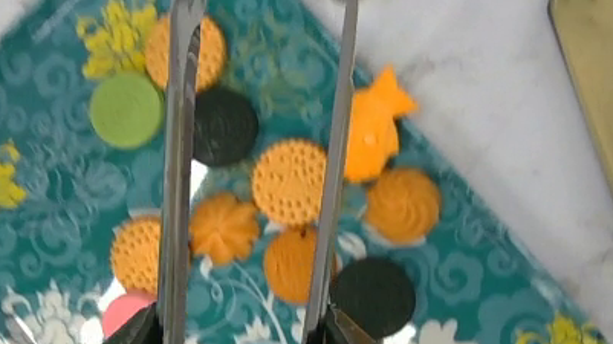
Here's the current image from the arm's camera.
Operator: If a detector's box slid from the pink cookie near <118, 306> onto the black cookie near <373, 291> by mistake, did it slide left or right?
Robot: Right.
Operator: If the photo were flipped vertically, which side would the pink cookie near <118, 306> be on, left or right?
Robot: Left.
